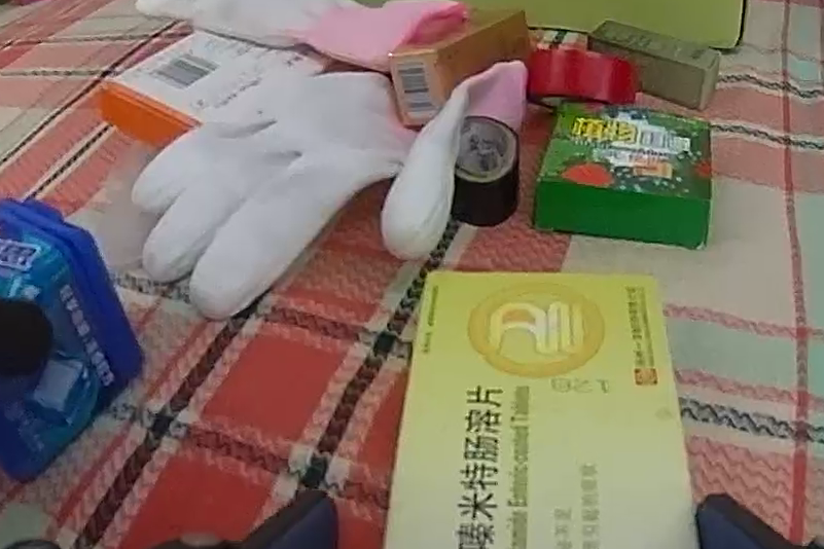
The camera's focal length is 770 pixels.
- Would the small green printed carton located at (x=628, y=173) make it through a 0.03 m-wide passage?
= no
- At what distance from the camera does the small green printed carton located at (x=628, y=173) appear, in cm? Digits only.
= 26.1
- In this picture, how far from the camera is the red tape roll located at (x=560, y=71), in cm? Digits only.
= 29.8
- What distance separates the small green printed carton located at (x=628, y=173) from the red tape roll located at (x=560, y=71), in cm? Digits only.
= 6.5
